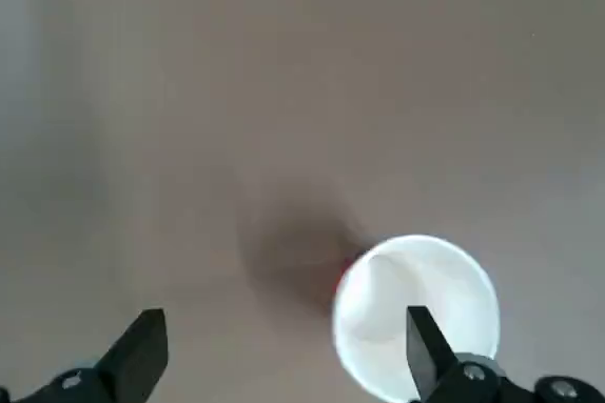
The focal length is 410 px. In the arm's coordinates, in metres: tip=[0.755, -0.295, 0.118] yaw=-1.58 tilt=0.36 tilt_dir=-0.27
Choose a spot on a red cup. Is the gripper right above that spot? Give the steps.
Red cup: at (379, 298)
Spot straight below the gripper: (284, 292)
Offset right in the picture ≈ 0.059 m
Offset up in the picture ≈ -0.004 m
Picture right, in the arm's axes = (cos(yaw), sin(yaw)) = (cos(-1.58), sin(-1.58)) = (-0.009, -1.000)
Picture up, in the arm's axes = (-sin(yaw), cos(yaw)) = (1.000, -0.009)
Move = offset right × picture right + offset up × picture up = 0.059 × (-0.009, -1.000) + (-0.004) × (1.000, -0.009) = (-0.005, -0.059) m
New position = tip + move = (0.755, -0.295) + (-0.005, -0.059) = (0.750, -0.354) m
Length of the move = √((-0.005)² + (-0.059)²) = 0.059 m
Lined up (within 0.02 m)? 0.059 ≥ 0.02, so no
